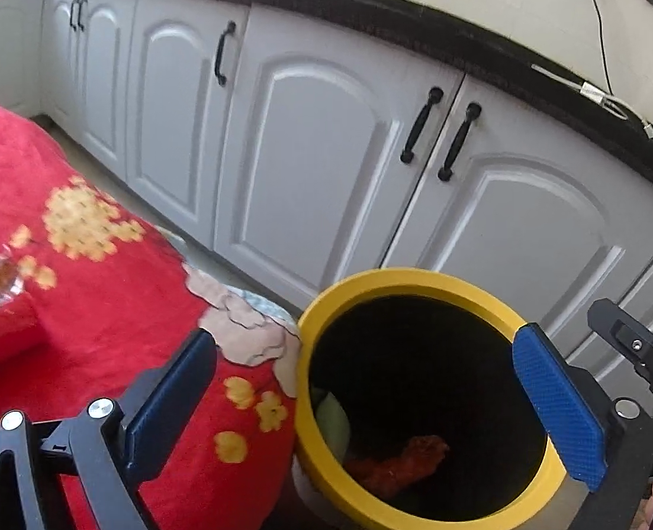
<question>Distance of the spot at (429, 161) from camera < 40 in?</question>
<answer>Yes.</answer>
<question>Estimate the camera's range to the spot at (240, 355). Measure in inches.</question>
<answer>Approx. 7.8 in.</answer>
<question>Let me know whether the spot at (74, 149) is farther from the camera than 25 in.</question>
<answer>Yes.</answer>
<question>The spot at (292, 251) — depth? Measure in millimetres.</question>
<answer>Approx. 746 mm.</answer>
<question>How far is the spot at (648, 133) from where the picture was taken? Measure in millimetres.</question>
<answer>Approx. 320 mm.</answer>
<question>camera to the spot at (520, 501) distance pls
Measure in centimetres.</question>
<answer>Approx. 20.4 cm.</answer>
